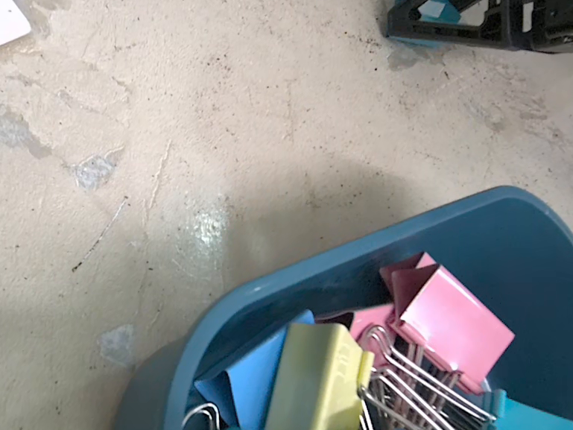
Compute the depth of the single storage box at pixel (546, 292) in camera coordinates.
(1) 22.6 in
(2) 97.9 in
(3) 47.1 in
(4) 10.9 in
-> (4) 10.9 in
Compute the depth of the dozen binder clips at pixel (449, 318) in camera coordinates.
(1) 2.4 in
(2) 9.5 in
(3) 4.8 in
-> (2) 9.5 in
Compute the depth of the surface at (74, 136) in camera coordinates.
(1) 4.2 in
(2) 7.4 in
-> (2) 7.4 in
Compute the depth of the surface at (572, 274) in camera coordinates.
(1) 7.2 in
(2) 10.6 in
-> (2) 10.6 in
